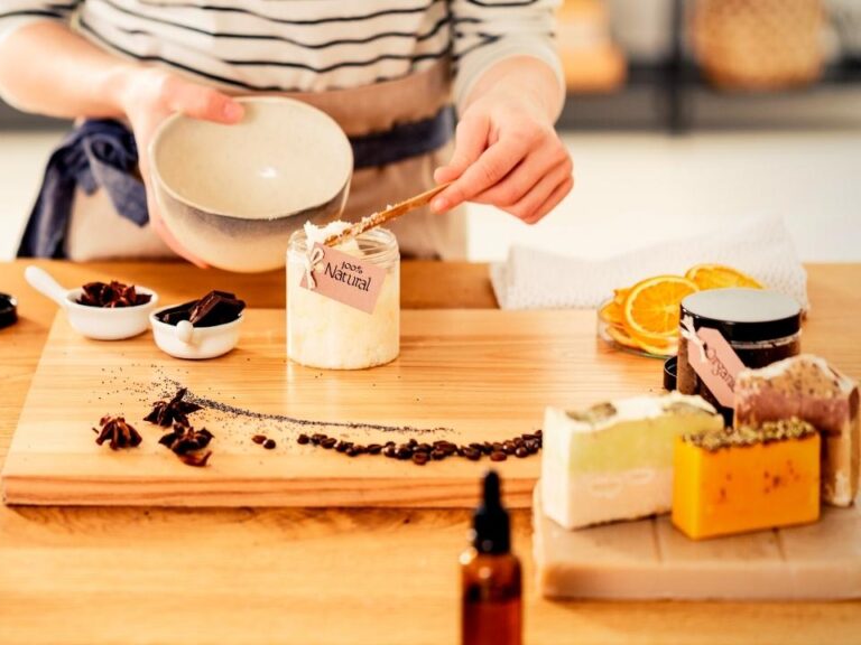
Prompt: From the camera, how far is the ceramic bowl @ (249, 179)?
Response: approx. 1.6 m

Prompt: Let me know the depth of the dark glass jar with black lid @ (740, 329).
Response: approx. 1.3 m

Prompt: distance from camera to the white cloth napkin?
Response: approx. 1.6 m

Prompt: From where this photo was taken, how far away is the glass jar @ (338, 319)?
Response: approx. 1.5 m

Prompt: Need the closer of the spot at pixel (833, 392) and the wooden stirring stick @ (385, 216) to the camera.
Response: the spot at pixel (833, 392)

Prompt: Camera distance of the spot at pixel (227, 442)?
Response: approx. 1.3 m

